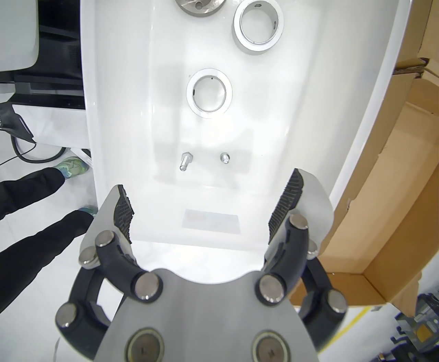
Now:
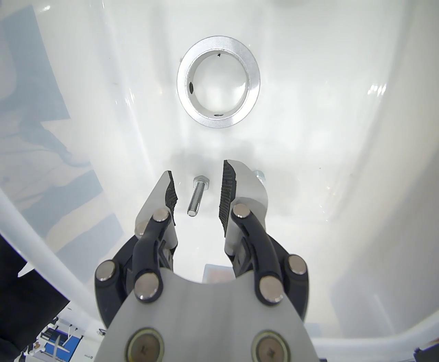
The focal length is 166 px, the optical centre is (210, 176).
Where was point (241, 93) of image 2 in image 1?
[221, 101]
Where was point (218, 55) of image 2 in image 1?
[211, 78]
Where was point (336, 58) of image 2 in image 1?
[271, 94]
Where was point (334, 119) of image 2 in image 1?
[269, 126]
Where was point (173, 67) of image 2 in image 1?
[183, 79]
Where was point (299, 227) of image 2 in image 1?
[248, 200]
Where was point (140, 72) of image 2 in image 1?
[162, 76]
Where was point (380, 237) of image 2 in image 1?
hidden
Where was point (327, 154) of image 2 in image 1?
[265, 147]
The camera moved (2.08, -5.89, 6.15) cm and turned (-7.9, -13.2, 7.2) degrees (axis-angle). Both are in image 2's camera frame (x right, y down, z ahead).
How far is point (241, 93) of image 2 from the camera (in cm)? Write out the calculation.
In image 1: (221, 101)
Lens distortion: small
Without the rotation = (221, 101) rotated by (7.9, 13.2, -7.2) degrees = (251, 64)
Disparity in y = 64 − 93 = -29 px
Pixels from centre = 64 − 176 = -112 px
Depth = (focal length × move down − pixels from centre × move ahead) ÷ disparity = (166 × (-5.89) − (-112) × 6.15) ÷ (-29) = (-977.74 − (-688.8)) ÷ (-29) = -288.94 ÷ (-29) = 10.0 cm
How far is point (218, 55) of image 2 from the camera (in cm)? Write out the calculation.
In image 1: (211, 78)
Lens distortion: too large to triangulate
Depth ≈ 9.8 cm
